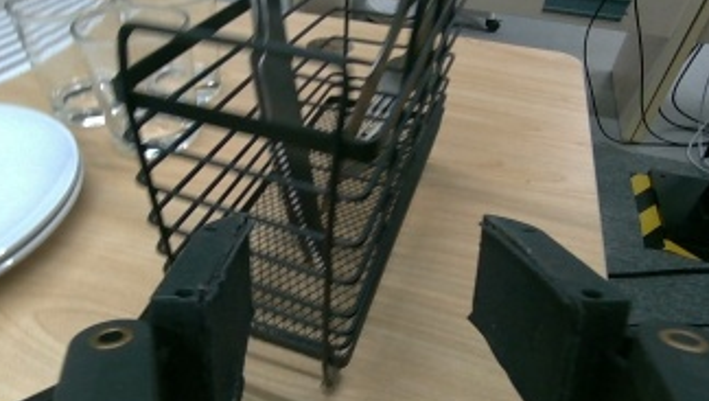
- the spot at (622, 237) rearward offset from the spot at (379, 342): 996 millimetres.
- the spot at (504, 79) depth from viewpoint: 461 millimetres.
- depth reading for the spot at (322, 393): 202 millimetres.
